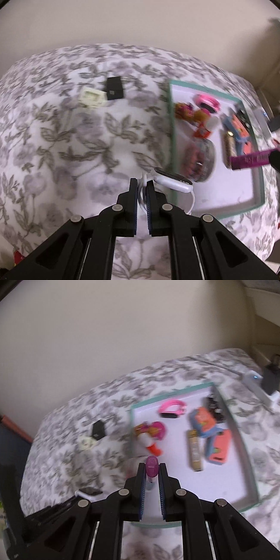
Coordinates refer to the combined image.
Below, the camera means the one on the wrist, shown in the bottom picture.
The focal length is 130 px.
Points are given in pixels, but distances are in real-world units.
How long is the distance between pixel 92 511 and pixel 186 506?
54mm

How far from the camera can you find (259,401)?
0.229 m

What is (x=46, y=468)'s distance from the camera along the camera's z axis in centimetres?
45.4

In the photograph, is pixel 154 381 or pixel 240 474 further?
pixel 154 381

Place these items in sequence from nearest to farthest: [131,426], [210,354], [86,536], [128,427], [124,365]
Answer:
[86,536]
[131,426]
[128,427]
[210,354]
[124,365]

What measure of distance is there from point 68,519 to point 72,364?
67.3 cm

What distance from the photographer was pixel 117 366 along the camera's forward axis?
0.553 meters

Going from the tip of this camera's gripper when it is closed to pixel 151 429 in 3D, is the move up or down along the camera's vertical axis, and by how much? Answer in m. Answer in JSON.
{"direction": "up", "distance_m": 0.028}

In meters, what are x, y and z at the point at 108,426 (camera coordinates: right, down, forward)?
(-0.100, 0.019, 0.409)

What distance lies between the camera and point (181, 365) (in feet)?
1.413

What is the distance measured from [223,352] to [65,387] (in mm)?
796

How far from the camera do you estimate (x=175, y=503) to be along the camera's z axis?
2.57 inches

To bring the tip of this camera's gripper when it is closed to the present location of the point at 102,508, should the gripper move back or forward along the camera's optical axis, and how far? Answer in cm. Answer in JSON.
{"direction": "back", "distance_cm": 6.2}

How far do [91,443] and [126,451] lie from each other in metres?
0.138

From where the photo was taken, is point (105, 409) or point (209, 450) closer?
point (209, 450)

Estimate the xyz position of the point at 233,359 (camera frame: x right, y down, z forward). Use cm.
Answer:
(32.0, -22.6, 34.7)

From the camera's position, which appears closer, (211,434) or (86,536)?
(86,536)

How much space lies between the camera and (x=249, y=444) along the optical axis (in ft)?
0.644

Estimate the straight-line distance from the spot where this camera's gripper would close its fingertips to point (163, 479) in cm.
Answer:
3.7

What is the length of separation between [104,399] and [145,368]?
20.4 cm

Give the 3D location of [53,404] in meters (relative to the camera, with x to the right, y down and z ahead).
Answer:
(-0.600, -0.116, 0.779)

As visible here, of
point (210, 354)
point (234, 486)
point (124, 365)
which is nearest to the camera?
point (234, 486)

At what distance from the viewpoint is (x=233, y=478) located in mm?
177

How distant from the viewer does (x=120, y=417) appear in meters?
0.404

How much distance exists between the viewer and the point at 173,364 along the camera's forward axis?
45.2 cm

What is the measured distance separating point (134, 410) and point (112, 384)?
0.817ft

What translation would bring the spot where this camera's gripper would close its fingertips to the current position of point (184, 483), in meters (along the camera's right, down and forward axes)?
(0.071, 0.071, 0.092)
